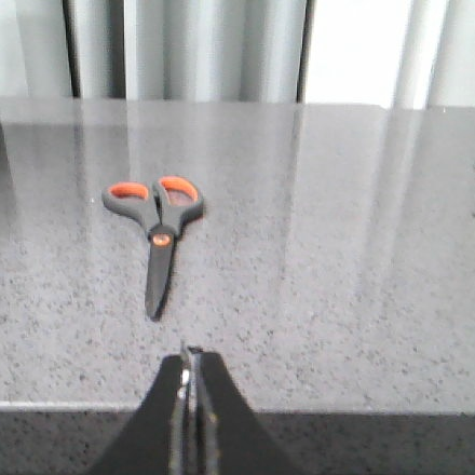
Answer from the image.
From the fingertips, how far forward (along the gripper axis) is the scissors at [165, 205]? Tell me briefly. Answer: 28.5 centimetres in the pointing direction.
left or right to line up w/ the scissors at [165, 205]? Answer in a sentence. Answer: For the scissors at [165, 205], it's left.
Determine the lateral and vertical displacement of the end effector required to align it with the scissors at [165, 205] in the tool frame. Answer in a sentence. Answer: You'd move 1.7 centimetres left and 3.9 centimetres down.
